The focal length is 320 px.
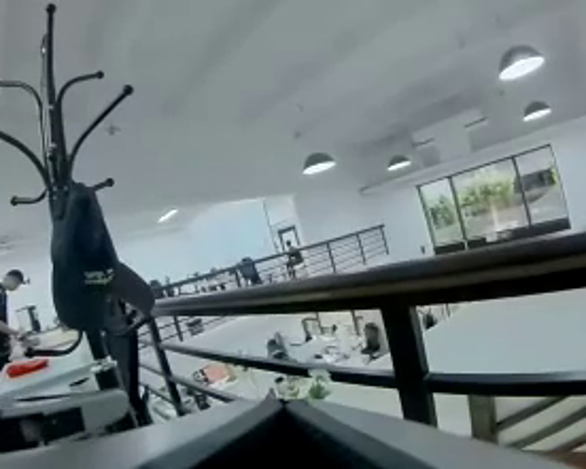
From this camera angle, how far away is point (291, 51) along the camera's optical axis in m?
3.813

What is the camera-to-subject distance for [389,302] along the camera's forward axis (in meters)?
0.566

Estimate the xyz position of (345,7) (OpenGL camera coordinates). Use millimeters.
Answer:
(591, 2543, -3167)

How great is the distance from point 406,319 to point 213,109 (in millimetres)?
4640

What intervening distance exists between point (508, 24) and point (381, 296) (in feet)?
16.002

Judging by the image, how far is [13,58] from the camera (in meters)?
2.224

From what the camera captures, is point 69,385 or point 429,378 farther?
point 69,385

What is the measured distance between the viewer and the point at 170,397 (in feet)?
5.188

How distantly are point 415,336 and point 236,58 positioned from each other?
4.023 metres

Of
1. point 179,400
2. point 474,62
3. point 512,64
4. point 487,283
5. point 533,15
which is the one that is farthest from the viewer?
point 474,62

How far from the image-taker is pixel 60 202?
533 mm

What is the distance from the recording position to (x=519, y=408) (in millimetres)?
1633

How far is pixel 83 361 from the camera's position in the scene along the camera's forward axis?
5.510 ft

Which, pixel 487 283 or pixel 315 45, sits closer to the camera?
pixel 487 283

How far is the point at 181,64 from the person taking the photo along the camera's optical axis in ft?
11.349

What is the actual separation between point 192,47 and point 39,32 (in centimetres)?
159.8

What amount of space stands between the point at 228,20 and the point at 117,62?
1.282 m

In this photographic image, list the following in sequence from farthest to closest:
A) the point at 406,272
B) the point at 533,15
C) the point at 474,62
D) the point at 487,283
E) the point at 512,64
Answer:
1. the point at 474,62
2. the point at 533,15
3. the point at 512,64
4. the point at 406,272
5. the point at 487,283

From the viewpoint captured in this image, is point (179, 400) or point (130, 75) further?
point (130, 75)

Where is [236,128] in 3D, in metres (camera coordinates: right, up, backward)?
(-0.897, 1.715, -4.986)

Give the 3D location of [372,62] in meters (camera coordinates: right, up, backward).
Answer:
(1.144, 2.465, -4.250)

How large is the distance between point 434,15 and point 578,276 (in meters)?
4.280

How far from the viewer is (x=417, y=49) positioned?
4.017 metres
